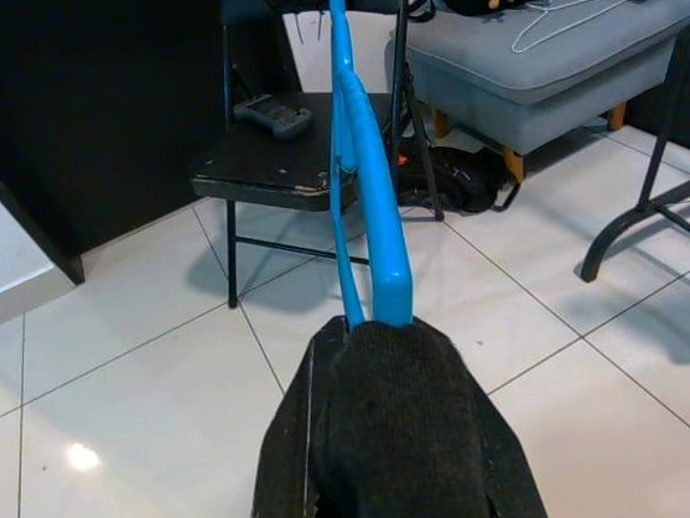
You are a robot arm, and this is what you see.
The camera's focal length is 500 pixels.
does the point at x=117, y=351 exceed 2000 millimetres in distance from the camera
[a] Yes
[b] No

b

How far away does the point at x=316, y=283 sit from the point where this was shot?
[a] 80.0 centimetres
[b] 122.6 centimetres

b

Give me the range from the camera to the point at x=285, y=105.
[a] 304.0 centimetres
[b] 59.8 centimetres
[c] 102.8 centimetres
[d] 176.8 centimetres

c

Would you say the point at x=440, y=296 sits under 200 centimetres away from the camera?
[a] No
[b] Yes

b

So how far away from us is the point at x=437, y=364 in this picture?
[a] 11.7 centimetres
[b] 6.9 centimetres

b

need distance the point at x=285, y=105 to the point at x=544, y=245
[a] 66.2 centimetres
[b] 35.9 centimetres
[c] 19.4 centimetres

a

